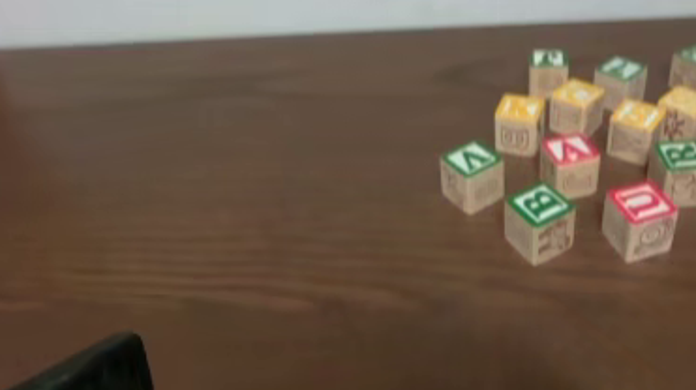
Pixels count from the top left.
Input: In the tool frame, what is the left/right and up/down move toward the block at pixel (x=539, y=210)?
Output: right 5.6 cm and down 10.7 cm
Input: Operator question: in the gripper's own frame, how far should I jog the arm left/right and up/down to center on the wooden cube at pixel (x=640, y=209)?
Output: right 11.2 cm and down 10.4 cm
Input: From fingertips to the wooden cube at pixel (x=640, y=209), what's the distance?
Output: 26.7 cm
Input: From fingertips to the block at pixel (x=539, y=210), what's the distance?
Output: 25.3 cm
